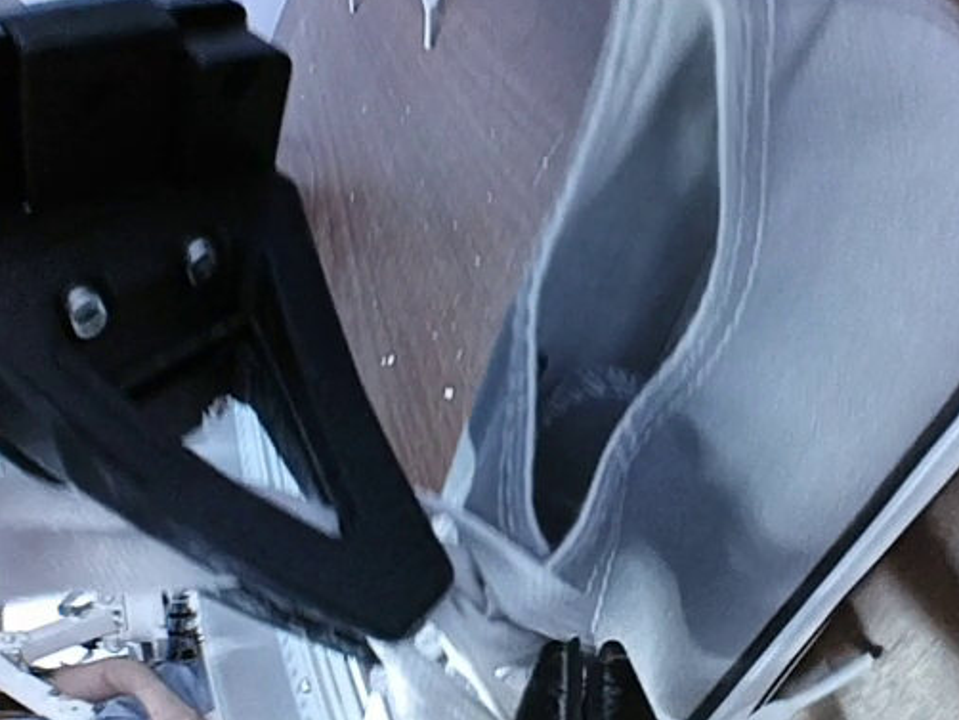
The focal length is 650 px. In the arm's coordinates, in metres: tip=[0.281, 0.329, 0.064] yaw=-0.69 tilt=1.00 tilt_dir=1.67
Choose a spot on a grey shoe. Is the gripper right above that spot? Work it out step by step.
Grey shoe: pixel (786, 304)
Spot straight below the gripper: (583, 667)
Offset right in the picture ≈ 0.021 m
Offset up in the picture ≈ 0.059 m
Picture right, in the arm's axes = (cos(yaw), sin(yaw)) = (cos(-0.69), sin(-0.69)) = (0.771, -0.637)
Picture up, in the arm's axes = (-sin(yaw), cos(yaw)) = (0.637, 0.771)
Move = offset right × picture right + offset up × picture up = 0.021 × (0.771, -0.637) + 0.059 × (0.637, 0.771) = (0.054, 0.032) m
New position = tip + move = (0.281, 0.329) + (0.054, 0.032) = (0.335, 0.361) m
Distance to move = √(0.054² + 0.032²) = 0.063 m
Lined up (within 0.02 m)? 0.063 ≥ 0.02, so no
